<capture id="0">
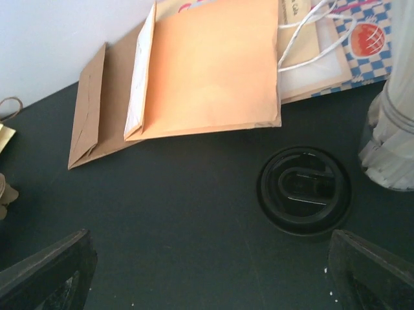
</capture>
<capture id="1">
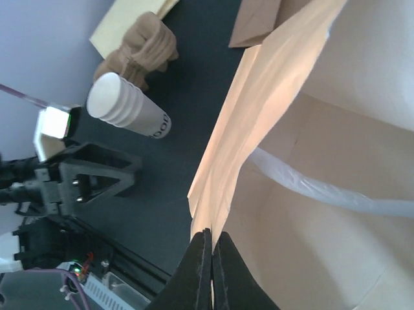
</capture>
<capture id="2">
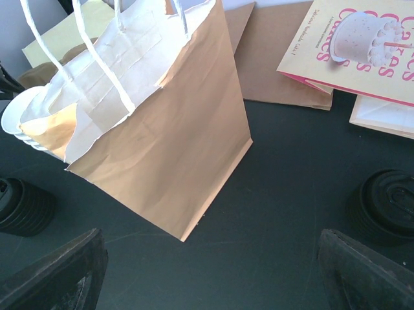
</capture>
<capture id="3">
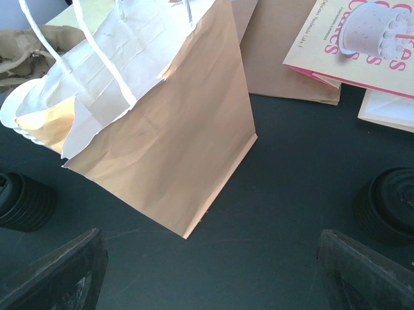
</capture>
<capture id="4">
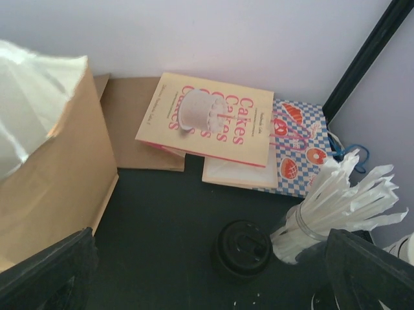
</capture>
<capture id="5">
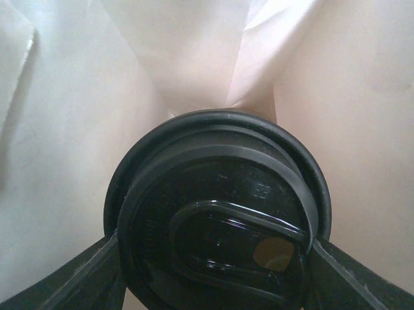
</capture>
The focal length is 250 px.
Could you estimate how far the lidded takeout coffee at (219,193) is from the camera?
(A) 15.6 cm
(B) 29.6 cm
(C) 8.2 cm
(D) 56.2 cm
(C) 8.2 cm
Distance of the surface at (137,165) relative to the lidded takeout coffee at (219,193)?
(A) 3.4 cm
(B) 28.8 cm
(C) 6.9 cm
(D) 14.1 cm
(A) 3.4 cm
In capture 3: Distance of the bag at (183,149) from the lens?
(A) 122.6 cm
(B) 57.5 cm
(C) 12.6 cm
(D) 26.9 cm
(D) 26.9 cm
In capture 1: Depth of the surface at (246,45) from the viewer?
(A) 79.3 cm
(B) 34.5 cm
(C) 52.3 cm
(C) 52.3 cm
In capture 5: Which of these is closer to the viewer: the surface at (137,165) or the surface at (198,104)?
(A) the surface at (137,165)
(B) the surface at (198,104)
(A) the surface at (137,165)
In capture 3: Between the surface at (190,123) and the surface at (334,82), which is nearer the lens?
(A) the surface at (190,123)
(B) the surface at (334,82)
(A) the surface at (190,123)
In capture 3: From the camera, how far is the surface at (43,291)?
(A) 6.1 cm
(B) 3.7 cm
(A) 6.1 cm
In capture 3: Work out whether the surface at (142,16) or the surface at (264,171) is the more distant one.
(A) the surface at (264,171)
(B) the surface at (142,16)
(A) the surface at (264,171)
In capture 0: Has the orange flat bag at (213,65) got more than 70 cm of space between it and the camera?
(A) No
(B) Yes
(A) No
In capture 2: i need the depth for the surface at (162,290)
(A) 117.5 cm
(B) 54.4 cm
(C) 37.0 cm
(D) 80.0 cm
(C) 37.0 cm
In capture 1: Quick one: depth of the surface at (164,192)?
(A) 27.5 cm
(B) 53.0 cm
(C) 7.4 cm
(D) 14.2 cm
(B) 53.0 cm
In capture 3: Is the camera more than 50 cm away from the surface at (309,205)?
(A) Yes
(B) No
(B) No
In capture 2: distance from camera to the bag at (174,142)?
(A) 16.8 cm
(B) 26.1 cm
(B) 26.1 cm
